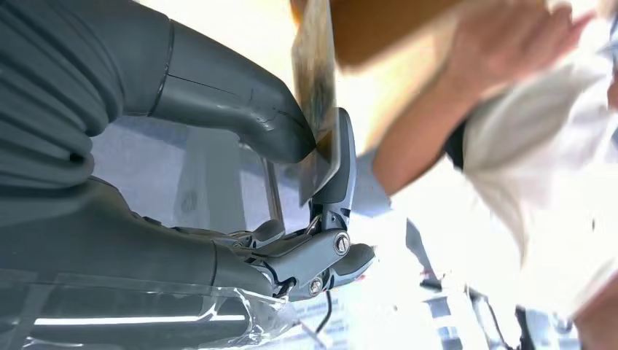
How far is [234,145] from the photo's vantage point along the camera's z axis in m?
1.424

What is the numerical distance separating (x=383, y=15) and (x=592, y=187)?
0.672 metres

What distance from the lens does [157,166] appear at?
1.934 m

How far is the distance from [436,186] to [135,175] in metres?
1.926

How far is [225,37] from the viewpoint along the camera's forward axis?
12.19 inches

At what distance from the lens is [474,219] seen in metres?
0.586

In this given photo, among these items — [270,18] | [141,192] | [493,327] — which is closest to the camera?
[270,18]

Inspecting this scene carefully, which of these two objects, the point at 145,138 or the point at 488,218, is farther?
the point at 145,138

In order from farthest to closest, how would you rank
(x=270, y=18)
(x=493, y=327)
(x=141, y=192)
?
(x=141, y=192), (x=493, y=327), (x=270, y=18)

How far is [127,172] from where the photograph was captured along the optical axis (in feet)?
6.293

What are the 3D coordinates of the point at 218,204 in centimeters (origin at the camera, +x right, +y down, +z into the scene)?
(-34.3, 9.8, 120.5)

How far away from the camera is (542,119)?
0.618 m

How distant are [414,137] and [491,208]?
25.8 centimetres

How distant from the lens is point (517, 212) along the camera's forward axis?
0.611 meters

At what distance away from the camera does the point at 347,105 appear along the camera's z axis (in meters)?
0.450

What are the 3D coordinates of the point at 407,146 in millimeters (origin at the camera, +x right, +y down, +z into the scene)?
(165, -54, 521)

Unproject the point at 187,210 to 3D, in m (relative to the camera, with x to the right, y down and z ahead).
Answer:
(-0.466, 0.121, 1.216)

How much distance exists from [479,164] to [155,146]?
5.374 ft

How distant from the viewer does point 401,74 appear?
0.418m

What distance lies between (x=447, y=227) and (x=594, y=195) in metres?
0.300

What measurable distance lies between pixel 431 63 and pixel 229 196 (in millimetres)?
1011

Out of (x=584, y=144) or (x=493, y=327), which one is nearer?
(x=584, y=144)

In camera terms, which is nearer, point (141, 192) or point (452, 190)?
point (452, 190)
